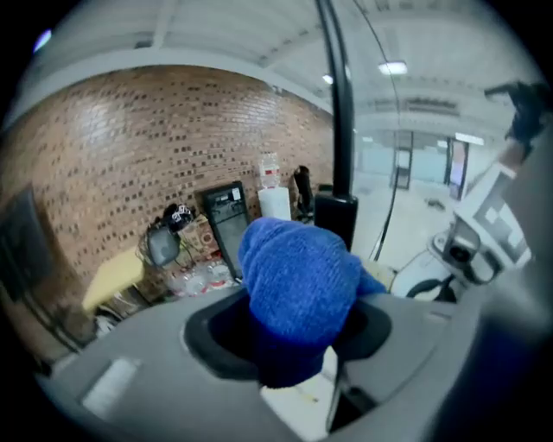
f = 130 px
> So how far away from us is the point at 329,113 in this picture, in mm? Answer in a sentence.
The point at 329,113 appears at a camera distance of 2361 millimeters.
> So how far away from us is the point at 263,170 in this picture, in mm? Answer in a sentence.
The point at 263,170 appears at a camera distance of 1323 millimeters.
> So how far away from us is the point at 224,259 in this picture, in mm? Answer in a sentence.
The point at 224,259 appears at a camera distance of 1074 millimeters.
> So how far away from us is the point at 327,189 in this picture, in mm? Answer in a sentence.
The point at 327,189 appears at a camera distance of 2374 millimeters.
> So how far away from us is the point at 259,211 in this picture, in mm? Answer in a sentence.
The point at 259,211 appears at a camera distance of 1703 millimeters.
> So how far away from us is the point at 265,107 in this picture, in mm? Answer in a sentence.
The point at 265,107 appears at a camera distance of 1328 millimeters.
